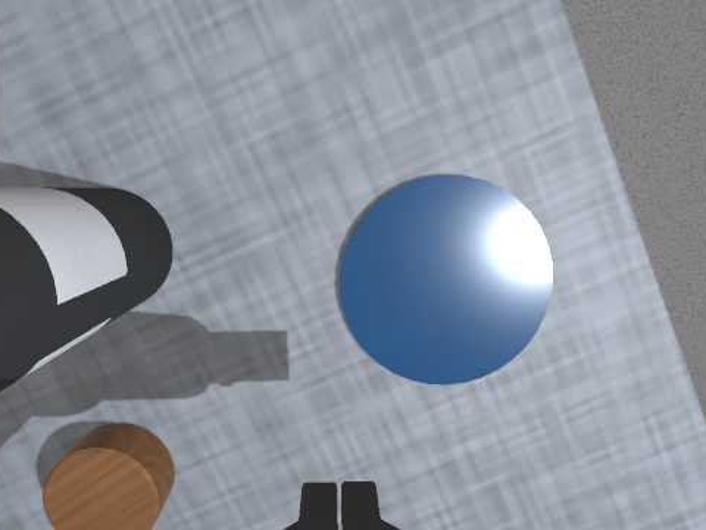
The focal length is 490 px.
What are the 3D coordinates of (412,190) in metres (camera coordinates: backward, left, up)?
(-0.215, -0.026, 0.032)

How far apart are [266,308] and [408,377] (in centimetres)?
7.2

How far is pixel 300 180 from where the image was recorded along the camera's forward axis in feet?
0.708

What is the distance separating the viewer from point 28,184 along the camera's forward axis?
21.0 centimetres

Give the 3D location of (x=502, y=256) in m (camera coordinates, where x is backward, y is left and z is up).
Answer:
(-0.222, -0.066, 0.004)

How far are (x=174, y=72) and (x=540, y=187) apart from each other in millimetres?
166

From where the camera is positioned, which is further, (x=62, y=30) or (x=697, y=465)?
(x=697, y=465)

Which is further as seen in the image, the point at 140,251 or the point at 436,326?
the point at 436,326

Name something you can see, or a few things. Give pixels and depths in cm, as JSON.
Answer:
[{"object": "coaster", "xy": [446, 278], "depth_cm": 22.2}, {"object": "cylinder", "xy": [111, 480], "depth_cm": 20.6}]

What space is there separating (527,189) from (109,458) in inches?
8.46

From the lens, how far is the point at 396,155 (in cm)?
21.6

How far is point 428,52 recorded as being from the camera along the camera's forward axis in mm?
210

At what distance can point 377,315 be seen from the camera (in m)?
0.223

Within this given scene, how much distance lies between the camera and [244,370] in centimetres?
22.8

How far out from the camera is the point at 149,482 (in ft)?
0.681

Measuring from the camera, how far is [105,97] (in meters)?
0.206

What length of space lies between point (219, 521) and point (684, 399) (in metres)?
0.232
